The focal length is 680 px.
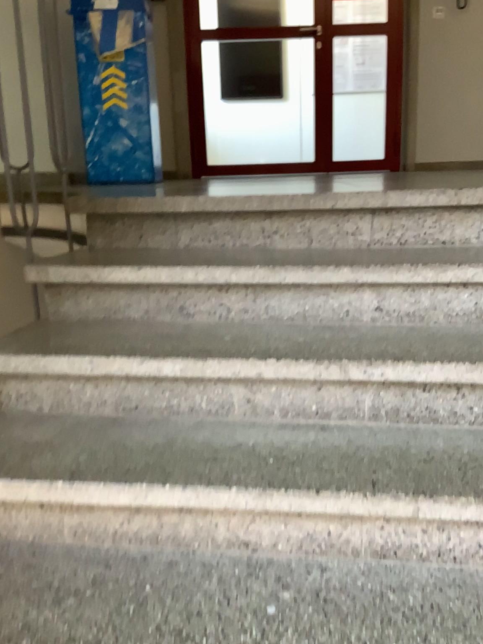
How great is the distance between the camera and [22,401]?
1726 millimetres

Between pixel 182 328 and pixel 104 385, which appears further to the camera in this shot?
pixel 182 328

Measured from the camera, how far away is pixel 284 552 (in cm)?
132

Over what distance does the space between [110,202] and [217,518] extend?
4.08ft

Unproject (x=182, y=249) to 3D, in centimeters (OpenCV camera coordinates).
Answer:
(-17, -21, 196)

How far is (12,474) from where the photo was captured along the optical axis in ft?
4.61

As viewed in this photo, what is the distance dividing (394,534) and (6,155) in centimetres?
250

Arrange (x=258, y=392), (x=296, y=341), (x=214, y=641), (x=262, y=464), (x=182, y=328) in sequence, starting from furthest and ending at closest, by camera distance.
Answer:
(x=182, y=328) → (x=296, y=341) → (x=258, y=392) → (x=262, y=464) → (x=214, y=641)

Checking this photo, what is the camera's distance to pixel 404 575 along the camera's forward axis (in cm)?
124

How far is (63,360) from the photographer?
1.64 metres

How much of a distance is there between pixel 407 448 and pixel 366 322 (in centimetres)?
41

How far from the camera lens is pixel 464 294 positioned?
5.67 ft

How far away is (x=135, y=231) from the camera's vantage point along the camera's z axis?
2.12 metres

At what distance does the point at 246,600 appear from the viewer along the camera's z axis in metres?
1.20

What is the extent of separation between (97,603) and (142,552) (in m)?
0.16

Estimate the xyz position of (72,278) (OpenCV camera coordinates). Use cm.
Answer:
(-48, -12, 194)

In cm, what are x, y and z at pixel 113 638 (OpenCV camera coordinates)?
(-21, 53, 112)

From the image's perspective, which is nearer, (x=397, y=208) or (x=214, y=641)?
(x=214, y=641)

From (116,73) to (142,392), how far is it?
248 cm

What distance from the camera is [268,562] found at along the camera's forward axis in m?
1.30

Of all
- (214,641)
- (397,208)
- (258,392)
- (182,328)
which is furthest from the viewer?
(397,208)

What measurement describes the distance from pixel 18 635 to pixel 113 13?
10.5 ft
